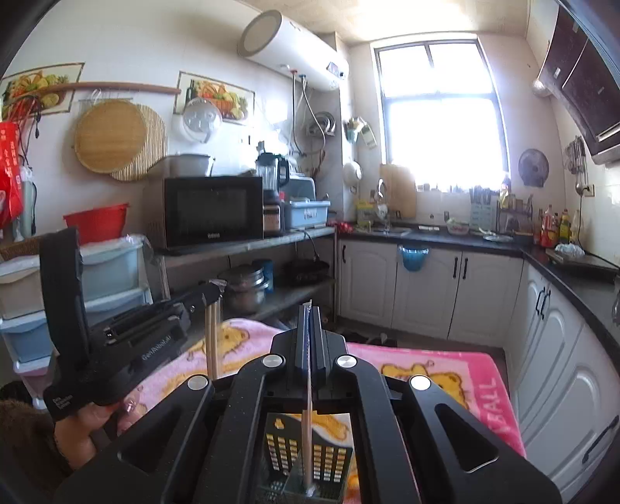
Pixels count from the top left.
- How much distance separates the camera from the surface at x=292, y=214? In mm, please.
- 1326 mm.
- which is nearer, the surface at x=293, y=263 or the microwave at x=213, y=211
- The microwave at x=213, y=211.
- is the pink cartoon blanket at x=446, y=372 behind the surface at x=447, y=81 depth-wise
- No.
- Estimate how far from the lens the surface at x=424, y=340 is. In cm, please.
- 138.4 cm.
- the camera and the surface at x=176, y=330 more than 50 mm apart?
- Yes.
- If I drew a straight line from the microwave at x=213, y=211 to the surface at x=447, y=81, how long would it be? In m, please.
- 2.220 m.
